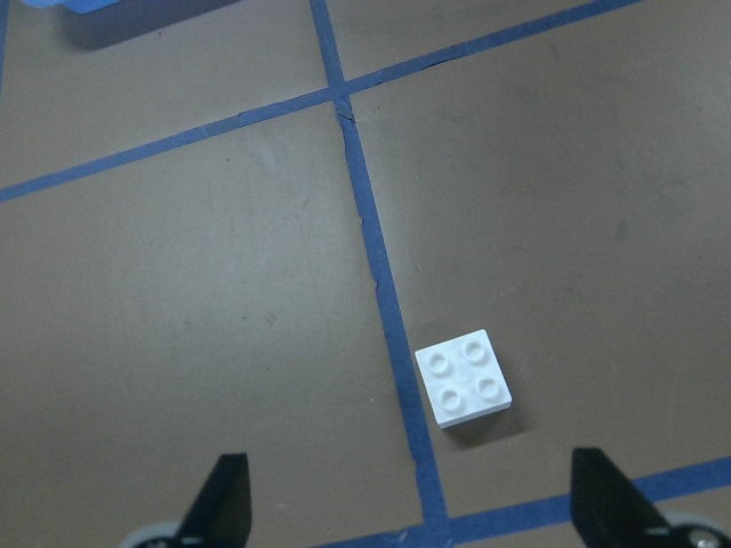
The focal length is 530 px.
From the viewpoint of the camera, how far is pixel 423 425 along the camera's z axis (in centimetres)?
23.6

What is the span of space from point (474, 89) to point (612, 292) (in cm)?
13.2

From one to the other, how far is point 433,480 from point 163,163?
234mm

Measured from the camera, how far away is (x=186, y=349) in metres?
0.273

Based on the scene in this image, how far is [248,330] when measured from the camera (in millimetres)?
270

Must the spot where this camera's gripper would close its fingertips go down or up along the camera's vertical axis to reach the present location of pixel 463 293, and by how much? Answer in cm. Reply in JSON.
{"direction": "up", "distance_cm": 4.8}

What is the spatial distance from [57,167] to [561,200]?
303mm

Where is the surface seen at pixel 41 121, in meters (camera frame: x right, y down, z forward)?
(-0.218, -0.102, 0.354)

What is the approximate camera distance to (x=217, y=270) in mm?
286

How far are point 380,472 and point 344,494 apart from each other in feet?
0.062

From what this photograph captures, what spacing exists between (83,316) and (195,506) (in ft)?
0.696

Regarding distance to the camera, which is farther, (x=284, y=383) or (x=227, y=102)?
(x=227, y=102)

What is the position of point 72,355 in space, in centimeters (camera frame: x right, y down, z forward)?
(-15.9, 4.4, 28.6)

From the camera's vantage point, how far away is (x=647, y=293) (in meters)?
0.235

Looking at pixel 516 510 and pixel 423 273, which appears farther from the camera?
pixel 423 273

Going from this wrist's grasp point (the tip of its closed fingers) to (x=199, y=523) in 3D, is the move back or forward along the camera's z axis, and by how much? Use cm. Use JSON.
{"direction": "back", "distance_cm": 4.8}

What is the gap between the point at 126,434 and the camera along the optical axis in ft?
0.865

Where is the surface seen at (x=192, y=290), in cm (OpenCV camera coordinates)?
(-9.4, 0.9, 28.4)

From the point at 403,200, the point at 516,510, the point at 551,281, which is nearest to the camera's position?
the point at 516,510

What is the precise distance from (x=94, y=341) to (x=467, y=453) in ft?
0.666

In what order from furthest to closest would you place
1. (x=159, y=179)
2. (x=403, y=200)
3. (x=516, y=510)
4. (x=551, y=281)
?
(x=159, y=179)
(x=403, y=200)
(x=551, y=281)
(x=516, y=510)

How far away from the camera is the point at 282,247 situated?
282 millimetres

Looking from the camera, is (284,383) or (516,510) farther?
(284,383)

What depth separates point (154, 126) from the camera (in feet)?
1.086

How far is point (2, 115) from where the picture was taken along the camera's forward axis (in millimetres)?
363

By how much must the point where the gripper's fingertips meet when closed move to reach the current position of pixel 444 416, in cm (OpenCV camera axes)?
(2.0, 0.0, 5.7)

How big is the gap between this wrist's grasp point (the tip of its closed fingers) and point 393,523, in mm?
80
